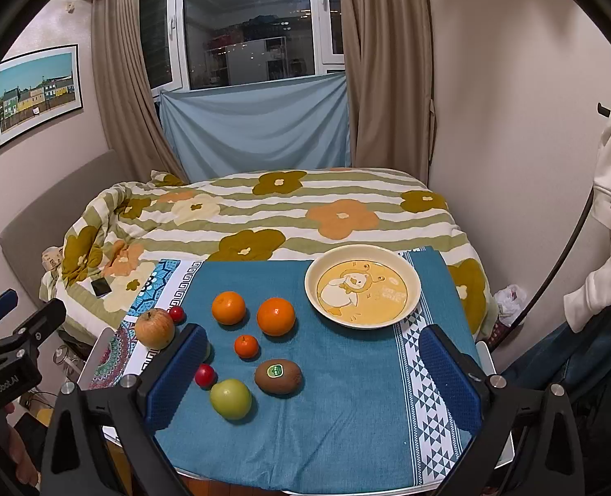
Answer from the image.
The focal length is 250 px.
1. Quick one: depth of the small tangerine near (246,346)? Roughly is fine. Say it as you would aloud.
Thirty-four centimetres
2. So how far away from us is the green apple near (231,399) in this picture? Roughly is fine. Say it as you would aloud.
Twenty-five centimetres
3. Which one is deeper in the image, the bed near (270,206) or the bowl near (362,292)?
The bed
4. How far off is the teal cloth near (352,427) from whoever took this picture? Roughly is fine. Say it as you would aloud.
Twenty-five centimetres
